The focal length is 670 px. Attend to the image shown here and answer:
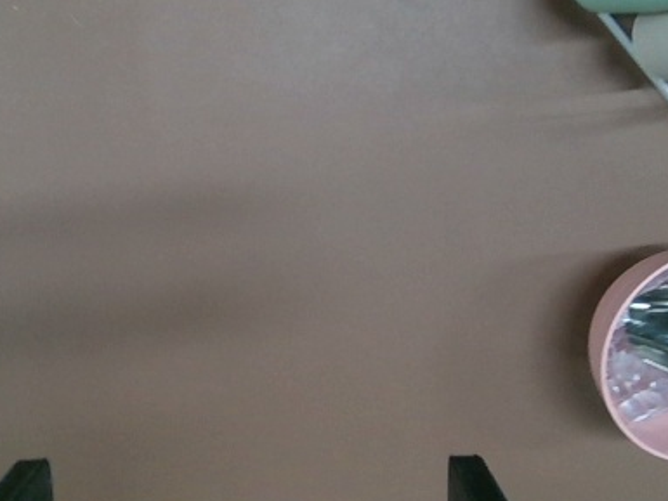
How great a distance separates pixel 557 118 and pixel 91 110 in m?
0.42

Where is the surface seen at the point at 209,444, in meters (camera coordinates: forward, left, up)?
(0.669, 0.125, -0.193)

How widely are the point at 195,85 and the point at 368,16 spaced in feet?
0.54

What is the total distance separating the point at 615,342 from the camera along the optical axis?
63.5 cm

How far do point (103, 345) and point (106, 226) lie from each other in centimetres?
11.8

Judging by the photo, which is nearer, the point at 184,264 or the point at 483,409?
the point at 184,264

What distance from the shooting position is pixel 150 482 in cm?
67.3

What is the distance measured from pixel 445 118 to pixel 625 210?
195 millimetres

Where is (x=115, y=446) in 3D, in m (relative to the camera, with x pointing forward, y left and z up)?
(0.662, 0.217, -0.194)

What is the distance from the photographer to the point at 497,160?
62.6cm

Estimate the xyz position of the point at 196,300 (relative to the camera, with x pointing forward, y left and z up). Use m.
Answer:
(0.634, 0.130, -0.048)

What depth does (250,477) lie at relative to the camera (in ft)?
2.23

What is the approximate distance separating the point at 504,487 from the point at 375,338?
21.1 cm

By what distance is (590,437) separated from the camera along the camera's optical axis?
0.70m

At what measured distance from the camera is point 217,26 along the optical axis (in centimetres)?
58.0

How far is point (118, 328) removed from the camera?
63.5cm

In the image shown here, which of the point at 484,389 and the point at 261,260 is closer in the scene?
the point at 261,260

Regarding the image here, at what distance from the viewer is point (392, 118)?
0.61 m

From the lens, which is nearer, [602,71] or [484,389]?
[602,71]

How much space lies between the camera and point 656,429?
0.64 meters

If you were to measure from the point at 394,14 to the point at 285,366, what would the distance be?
1.127 ft
